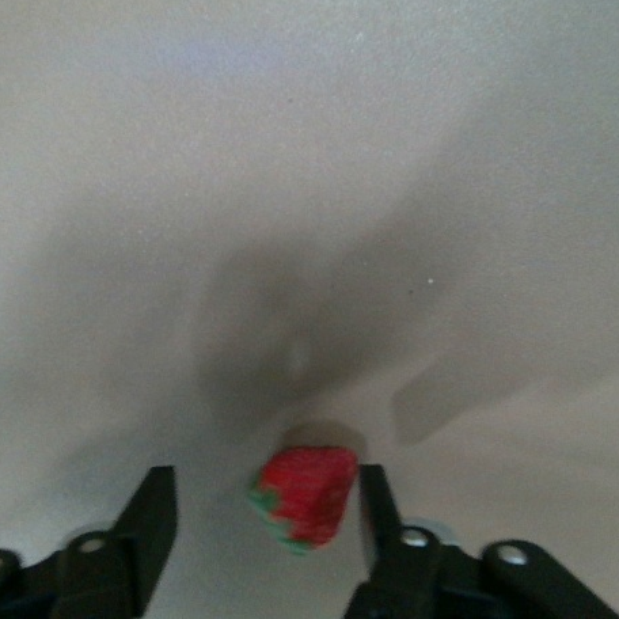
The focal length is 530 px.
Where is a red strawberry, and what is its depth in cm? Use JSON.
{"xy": [300, 490], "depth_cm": 16.3}
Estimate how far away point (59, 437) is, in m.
0.187
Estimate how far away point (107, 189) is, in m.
0.156
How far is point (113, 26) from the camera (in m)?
0.141
